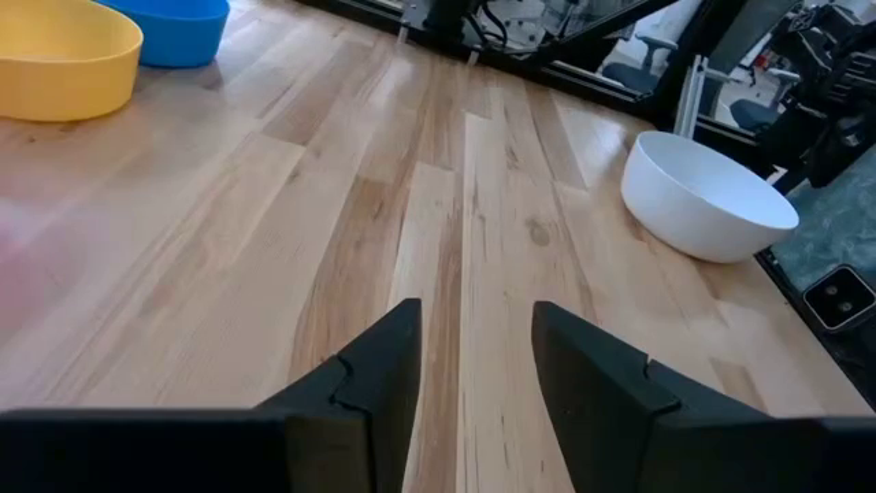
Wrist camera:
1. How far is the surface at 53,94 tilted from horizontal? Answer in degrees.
79°
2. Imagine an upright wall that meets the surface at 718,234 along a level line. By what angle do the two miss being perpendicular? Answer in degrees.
77°
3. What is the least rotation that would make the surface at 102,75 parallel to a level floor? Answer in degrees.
79°
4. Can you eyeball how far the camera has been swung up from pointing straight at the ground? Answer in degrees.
52°
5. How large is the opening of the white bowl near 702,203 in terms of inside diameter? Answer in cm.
14.8cm
